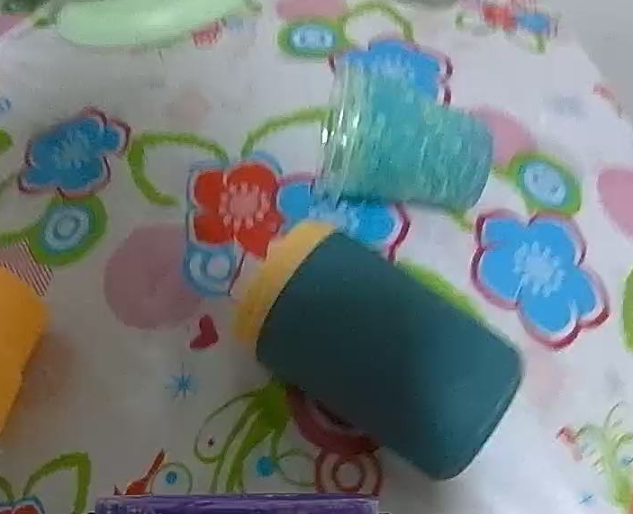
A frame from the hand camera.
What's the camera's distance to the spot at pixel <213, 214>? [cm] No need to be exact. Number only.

30

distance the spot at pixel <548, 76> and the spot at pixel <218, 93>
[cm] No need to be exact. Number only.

24

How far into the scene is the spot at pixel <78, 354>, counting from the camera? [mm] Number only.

254

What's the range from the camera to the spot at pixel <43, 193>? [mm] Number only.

315

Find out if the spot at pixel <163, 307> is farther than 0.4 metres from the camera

no

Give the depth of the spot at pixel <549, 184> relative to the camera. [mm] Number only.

322

